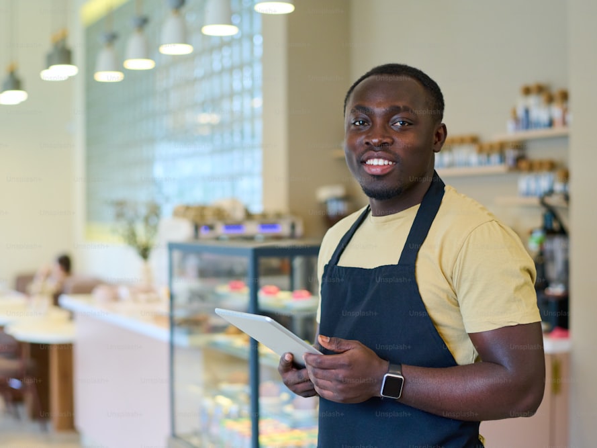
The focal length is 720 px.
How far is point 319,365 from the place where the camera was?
1295 millimetres

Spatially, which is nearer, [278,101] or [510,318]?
[510,318]

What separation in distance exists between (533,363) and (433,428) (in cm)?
23

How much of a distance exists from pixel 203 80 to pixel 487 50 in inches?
112

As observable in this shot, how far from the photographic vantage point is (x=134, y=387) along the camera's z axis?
407 centimetres

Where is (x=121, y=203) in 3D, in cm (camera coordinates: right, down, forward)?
(-138, -16, 561)

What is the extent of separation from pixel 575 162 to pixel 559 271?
80 centimetres

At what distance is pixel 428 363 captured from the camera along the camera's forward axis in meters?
1.30

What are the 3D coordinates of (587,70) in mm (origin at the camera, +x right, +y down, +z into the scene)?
(1097, -584, 2749)

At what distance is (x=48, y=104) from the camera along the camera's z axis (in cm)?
953

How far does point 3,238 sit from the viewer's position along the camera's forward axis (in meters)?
9.13

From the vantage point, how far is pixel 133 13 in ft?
26.0

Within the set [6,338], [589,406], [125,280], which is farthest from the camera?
[125,280]

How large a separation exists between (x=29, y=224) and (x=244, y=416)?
23.4ft

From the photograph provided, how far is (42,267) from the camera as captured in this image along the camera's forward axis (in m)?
9.28

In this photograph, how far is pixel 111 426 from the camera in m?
4.42

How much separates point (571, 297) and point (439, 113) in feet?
5.73

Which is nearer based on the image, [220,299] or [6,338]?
[220,299]

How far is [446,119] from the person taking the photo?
466cm

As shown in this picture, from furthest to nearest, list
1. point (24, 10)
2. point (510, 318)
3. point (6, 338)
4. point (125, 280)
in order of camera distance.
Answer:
point (24, 10), point (125, 280), point (6, 338), point (510, 318)

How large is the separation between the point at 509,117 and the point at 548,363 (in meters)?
1.81

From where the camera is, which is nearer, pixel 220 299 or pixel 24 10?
pixel 220 299

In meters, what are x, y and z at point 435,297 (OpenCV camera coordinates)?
(0.25, 0.13, 1.30)
